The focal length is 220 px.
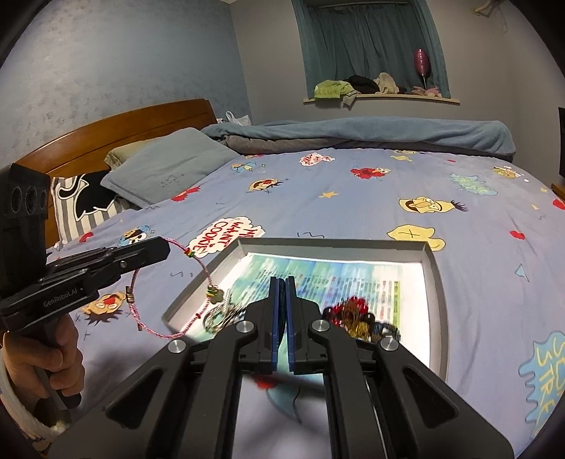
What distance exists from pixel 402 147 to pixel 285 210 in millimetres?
738

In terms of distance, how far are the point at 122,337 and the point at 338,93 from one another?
7.328ft

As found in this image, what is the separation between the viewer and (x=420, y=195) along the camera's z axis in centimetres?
42.6

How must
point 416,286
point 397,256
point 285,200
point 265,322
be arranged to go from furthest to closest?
point 285,200
point 397,256
point 416,286
point 265,322

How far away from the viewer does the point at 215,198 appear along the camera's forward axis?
0.659 metres

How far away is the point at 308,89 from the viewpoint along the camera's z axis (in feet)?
6.106

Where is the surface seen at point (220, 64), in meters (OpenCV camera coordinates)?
(-0.597, -1.686, 1.642)

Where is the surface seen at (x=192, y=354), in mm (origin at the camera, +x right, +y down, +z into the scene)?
(-32, 45, 67)

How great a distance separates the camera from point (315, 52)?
66.94 inches

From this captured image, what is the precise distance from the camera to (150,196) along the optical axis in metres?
0.731

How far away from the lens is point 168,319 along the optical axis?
0.222m

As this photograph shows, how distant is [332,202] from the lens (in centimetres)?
48.4

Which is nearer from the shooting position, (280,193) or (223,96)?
(280,193)

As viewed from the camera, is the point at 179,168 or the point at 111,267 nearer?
the point at 111,267

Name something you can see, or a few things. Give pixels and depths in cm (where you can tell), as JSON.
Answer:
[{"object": "pink braided bracelet", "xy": [170, 282]}, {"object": "shallow grey tray", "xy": [433, 268], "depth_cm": 20.0}, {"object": "bed", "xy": [353, 198], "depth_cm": 48.2}]

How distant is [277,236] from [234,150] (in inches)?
39.81

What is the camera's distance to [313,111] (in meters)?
1.985

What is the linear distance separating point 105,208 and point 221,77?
173.2cm
